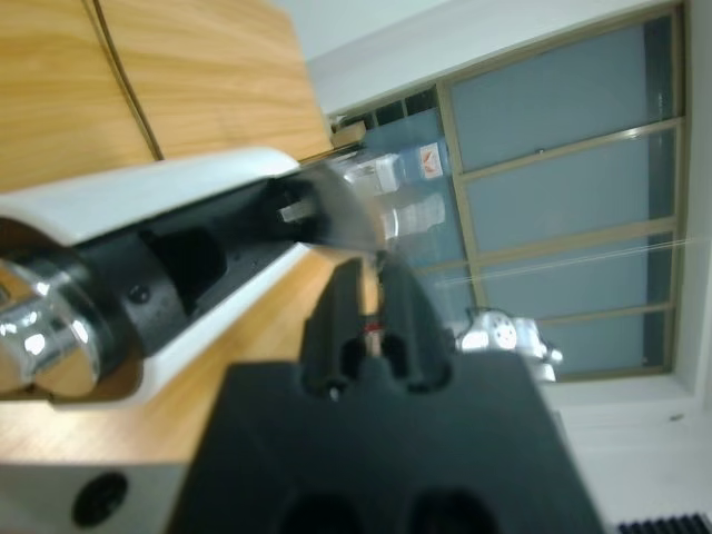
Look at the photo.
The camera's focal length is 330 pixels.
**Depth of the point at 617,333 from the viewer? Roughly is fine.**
Around 2.6 m.

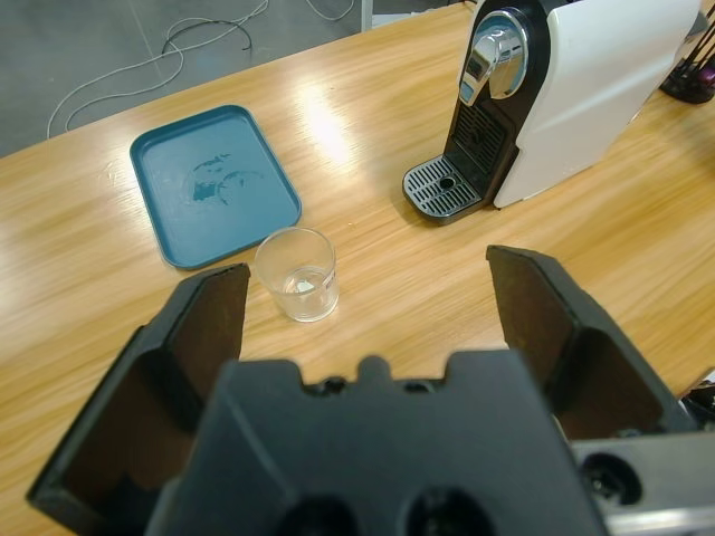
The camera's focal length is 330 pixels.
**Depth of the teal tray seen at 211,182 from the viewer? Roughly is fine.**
Around 0.4 m.

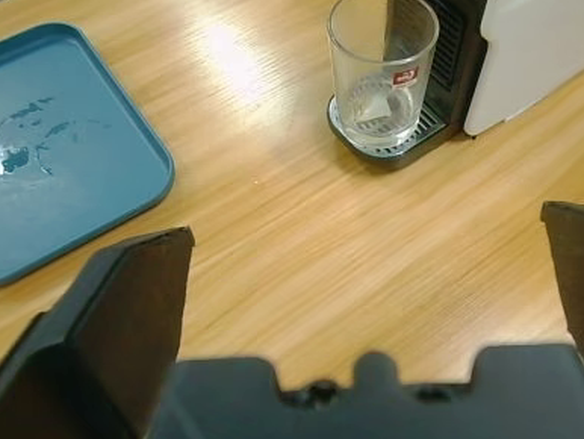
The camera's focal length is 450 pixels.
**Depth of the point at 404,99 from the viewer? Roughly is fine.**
Around 0.3 m.

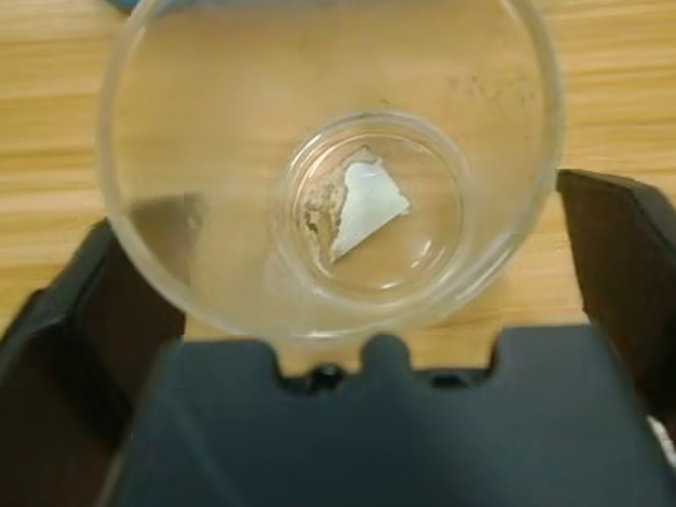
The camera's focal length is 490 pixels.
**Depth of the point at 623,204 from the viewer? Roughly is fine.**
Around 0.1 m.

